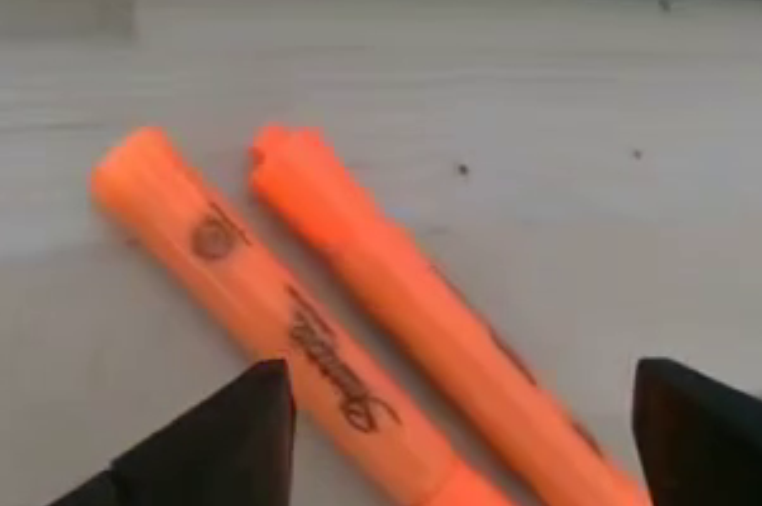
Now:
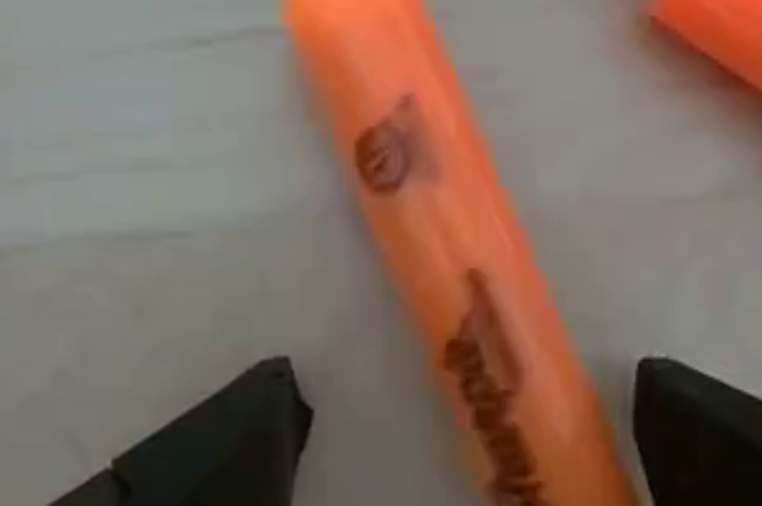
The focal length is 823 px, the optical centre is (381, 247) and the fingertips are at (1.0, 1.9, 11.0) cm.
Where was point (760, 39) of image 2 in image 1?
[310, 210]
